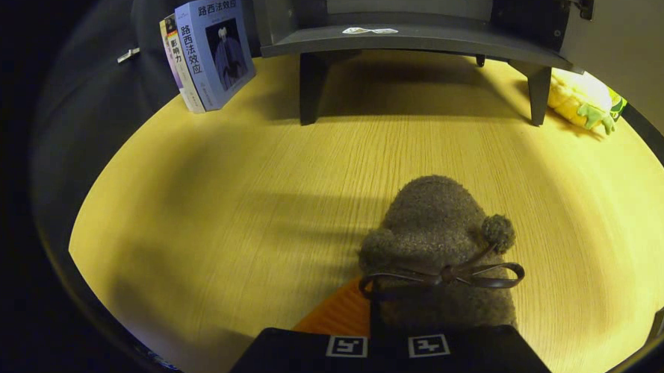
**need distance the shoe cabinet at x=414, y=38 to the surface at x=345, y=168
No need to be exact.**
roughly 0.16 meters

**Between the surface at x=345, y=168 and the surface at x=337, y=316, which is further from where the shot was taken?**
the surface at x=345, y=168

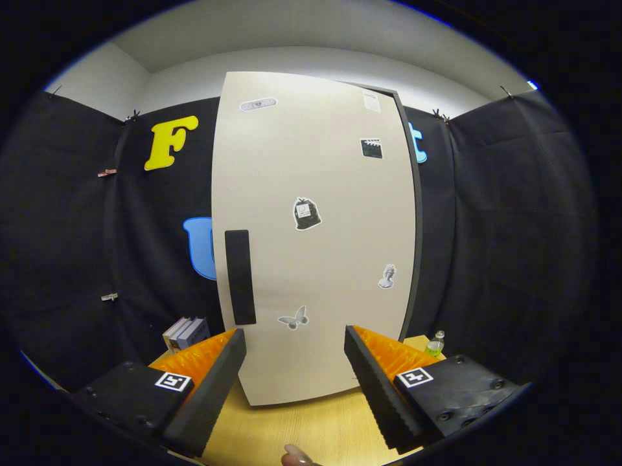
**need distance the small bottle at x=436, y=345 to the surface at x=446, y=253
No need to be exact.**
roughly 0.61 meters

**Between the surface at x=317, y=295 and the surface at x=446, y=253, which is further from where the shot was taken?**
the surface at x=446, y=253

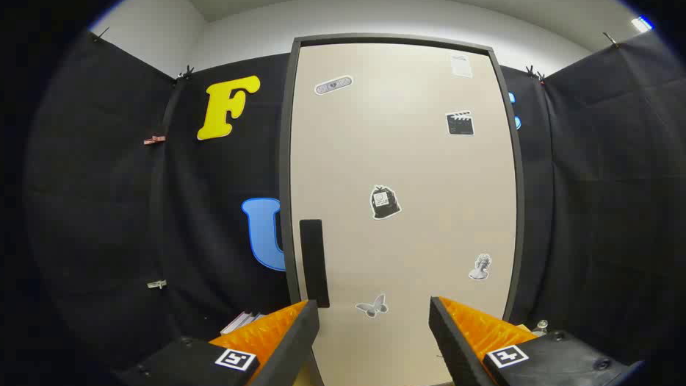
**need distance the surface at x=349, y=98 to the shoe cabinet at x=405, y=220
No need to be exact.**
roughly 0.22 meters

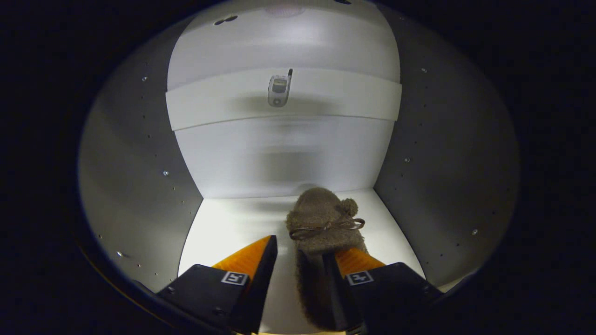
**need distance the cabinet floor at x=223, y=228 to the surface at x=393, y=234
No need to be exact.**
roughly 0.27 meters

